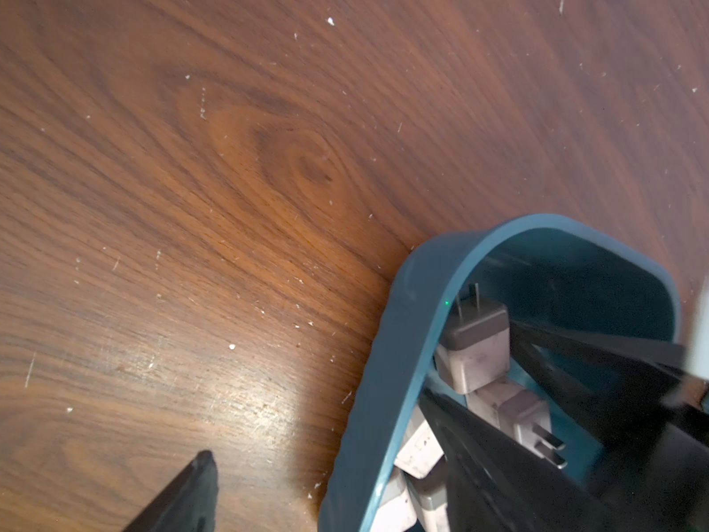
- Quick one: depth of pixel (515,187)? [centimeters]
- roughly 20.8 cm
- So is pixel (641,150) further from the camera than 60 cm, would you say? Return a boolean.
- false
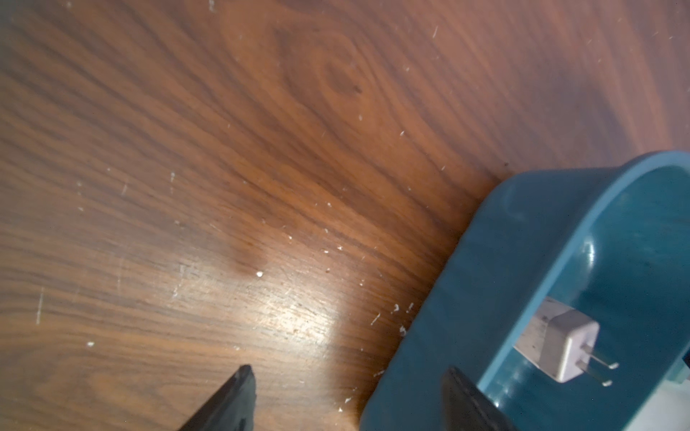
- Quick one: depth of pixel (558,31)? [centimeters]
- roughly 14.0 cm
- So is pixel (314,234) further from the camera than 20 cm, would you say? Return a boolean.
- false
